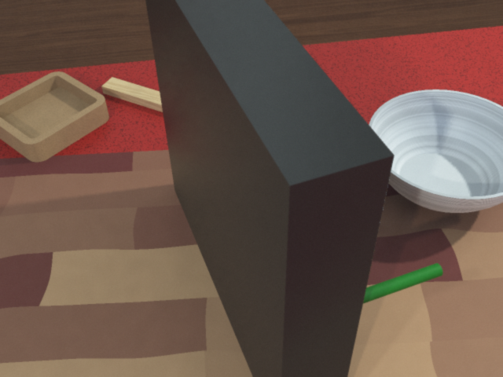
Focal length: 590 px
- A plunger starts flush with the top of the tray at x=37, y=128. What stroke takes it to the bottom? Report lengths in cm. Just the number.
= 1.4
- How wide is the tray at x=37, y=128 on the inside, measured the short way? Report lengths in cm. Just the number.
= 6.4
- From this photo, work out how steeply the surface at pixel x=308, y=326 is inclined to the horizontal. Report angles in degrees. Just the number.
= 90
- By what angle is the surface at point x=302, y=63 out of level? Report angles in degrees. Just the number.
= 0
